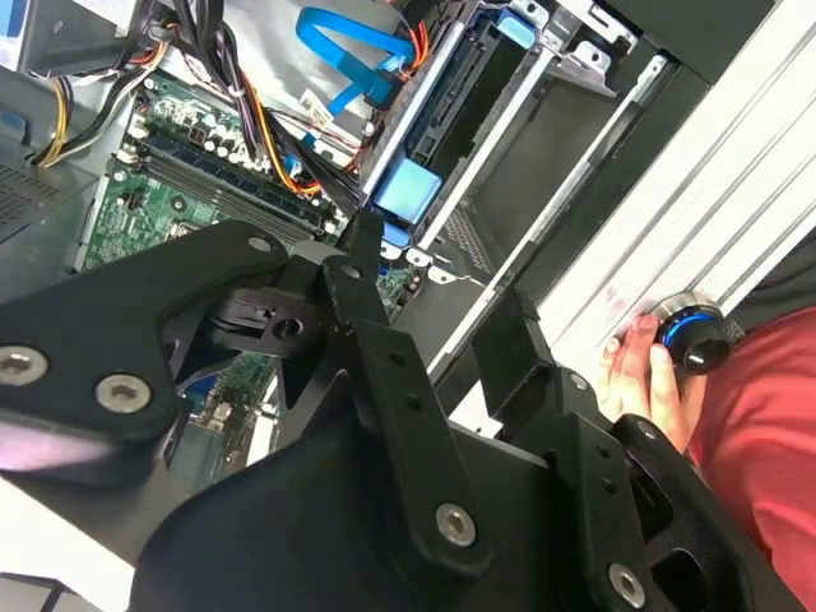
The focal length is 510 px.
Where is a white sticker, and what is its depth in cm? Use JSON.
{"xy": [315, 109], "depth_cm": 31.7}
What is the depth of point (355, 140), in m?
0.327
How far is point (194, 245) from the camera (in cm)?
9.7
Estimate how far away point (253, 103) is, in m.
0.297
